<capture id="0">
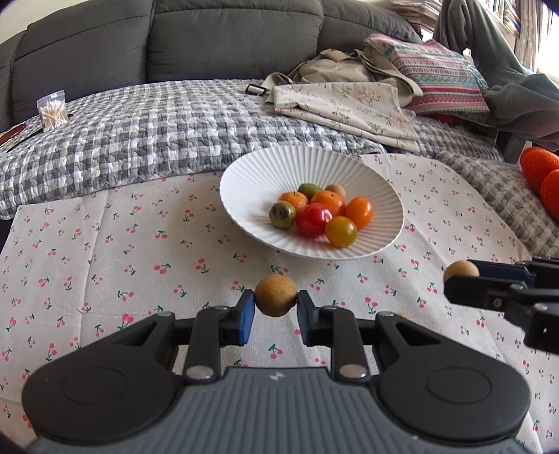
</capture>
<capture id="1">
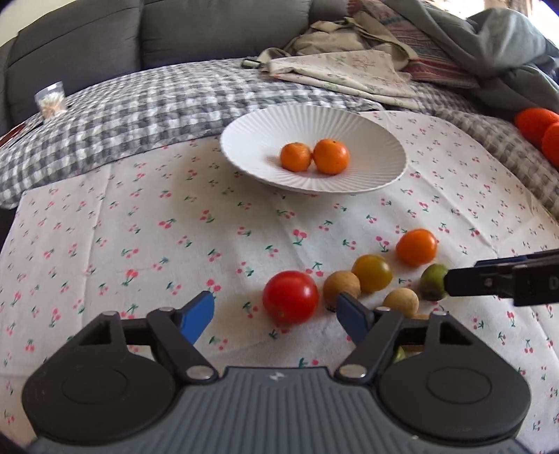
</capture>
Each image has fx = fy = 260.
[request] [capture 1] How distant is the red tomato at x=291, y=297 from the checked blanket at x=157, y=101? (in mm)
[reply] Somewhere around 362 millimeters.
